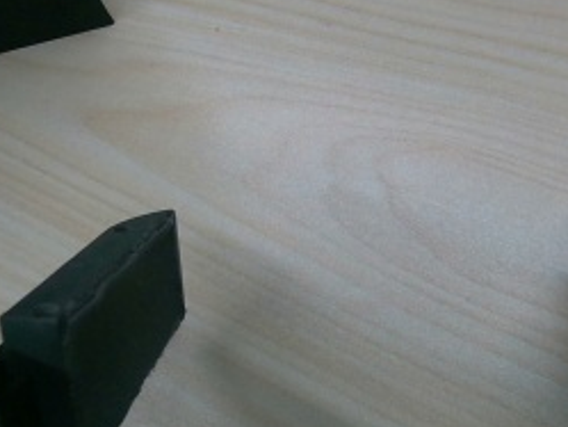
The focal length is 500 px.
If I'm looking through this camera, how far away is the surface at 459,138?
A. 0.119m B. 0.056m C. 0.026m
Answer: A. 0.119m
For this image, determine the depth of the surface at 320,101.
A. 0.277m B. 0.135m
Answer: B. 0.135m
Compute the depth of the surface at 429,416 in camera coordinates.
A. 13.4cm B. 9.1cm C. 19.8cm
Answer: B. 9.1cm
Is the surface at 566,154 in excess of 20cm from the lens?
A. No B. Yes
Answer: A. No
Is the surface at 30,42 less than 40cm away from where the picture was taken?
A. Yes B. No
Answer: A. Yes
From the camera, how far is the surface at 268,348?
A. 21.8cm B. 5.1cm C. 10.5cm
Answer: C. 10.5cm
